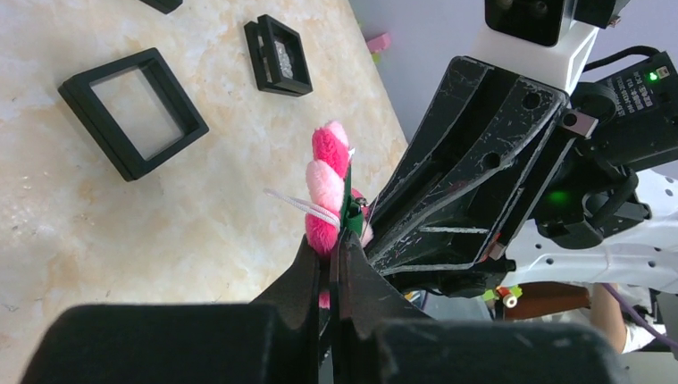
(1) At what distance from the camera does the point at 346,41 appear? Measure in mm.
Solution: around 579 millimeters
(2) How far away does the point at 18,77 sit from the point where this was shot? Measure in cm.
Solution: around 21.2 centimeters
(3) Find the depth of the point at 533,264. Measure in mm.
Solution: around 423 millimeters
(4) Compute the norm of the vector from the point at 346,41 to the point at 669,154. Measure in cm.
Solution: around 44.5 centimeters
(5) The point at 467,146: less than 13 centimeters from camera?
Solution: nope
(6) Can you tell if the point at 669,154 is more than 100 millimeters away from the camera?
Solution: yep
